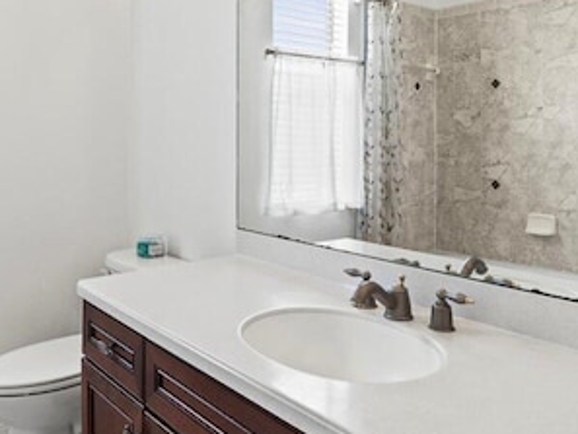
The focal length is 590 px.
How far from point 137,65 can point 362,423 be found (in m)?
2.01

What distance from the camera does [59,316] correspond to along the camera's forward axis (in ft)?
8.04

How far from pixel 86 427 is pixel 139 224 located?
1046 mm

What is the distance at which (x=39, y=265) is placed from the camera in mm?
2370

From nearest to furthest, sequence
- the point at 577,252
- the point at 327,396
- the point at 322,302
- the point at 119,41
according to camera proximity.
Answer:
the point at 327,396 → the point at 577,252 → the point at 322,302 → the point at 119,41

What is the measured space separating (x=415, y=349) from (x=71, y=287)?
1.71m

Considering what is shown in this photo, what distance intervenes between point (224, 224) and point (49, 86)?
965 mm

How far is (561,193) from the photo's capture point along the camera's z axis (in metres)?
1.18

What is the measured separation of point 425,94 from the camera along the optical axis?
140cm

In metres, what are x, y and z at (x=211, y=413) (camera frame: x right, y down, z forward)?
(-0.15, 0.35, 1.13)

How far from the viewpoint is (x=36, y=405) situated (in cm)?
187

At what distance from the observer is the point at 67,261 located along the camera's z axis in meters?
2.44

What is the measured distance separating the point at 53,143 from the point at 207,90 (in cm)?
74

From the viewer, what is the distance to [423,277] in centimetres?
143

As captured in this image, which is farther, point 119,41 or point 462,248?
point 119,41

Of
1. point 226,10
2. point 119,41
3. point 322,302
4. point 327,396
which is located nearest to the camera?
point 327,396

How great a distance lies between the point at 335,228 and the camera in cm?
165

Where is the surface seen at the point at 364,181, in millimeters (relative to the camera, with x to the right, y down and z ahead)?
(193, -100, 1551)

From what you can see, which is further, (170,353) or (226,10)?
(226,10)

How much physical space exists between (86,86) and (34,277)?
0.81 meters

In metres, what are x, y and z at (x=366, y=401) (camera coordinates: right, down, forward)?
(0.11, 0.27, 0.92)

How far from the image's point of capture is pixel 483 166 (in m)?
1.31

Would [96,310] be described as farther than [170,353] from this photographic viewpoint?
Yes
